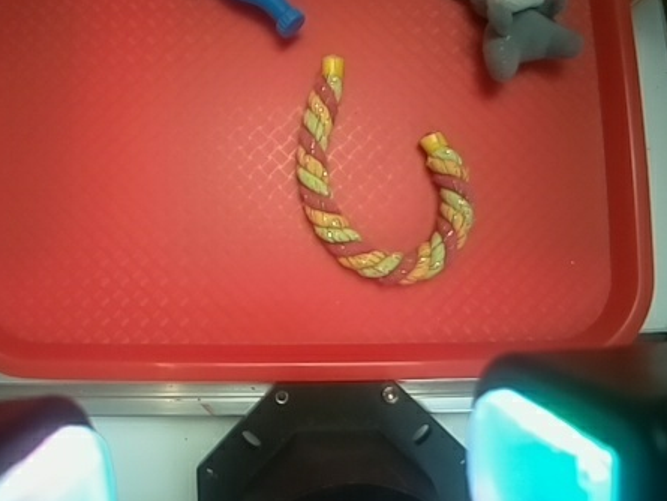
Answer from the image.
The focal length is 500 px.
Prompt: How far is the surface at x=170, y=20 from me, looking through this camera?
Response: 28.4 centimeters

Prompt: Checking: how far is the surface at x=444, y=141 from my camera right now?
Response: 28.3 centimeters

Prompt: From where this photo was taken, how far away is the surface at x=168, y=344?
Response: 27.1 centimeters

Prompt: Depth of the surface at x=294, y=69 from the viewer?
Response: 28.6 centimeters

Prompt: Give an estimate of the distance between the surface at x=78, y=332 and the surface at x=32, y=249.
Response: 5.5 centimeters

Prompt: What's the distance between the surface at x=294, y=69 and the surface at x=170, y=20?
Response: 8.1 centimeters

